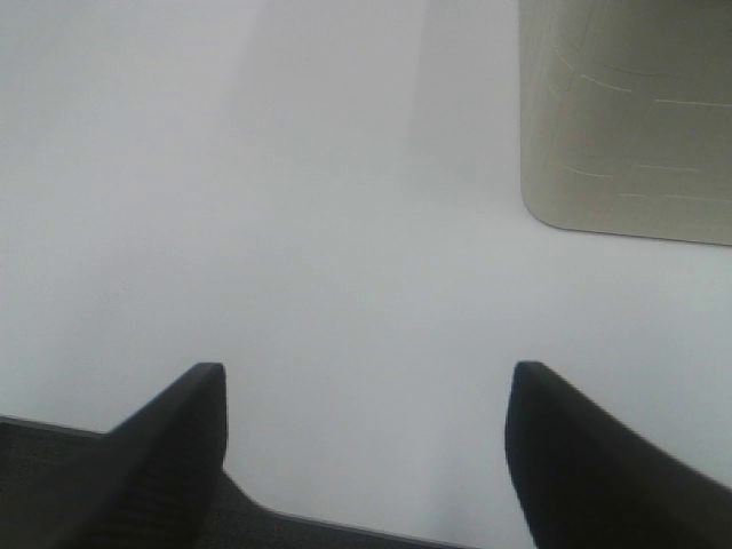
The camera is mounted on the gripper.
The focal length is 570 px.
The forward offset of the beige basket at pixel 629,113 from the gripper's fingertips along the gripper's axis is 20 centimetres.
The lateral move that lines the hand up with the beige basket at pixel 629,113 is 14 centimetres right.
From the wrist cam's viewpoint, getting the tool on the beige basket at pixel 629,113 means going up.
